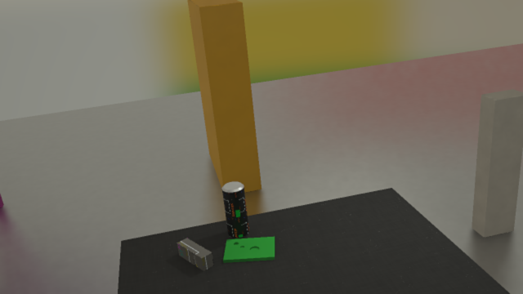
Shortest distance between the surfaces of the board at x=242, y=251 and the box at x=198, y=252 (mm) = 22
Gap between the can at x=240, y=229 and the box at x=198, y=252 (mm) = 98
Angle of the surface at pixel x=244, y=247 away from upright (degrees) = 89
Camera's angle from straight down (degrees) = 68
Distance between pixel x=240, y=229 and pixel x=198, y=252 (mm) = 136
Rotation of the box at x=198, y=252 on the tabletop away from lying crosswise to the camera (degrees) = 47
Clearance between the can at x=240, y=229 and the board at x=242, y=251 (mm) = 10
